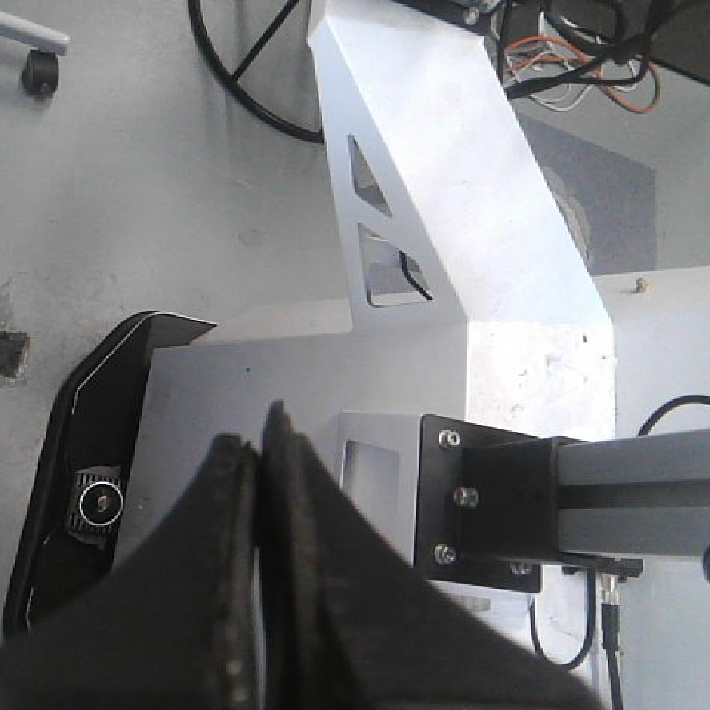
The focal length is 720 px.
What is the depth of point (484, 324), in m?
0.483
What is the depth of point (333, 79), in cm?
41.0
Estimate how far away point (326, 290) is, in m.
1.203
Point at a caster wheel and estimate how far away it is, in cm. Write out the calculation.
Position in the image: (42, 70)
Edge pixels: (39, 51), (39, 95)
Apparent span = 95 - 51 = 44 px
True span ~ 6.2 cm
Distance = focal length * true span / apparent span = 720 * 6.2 / 44 = 101.5 cm
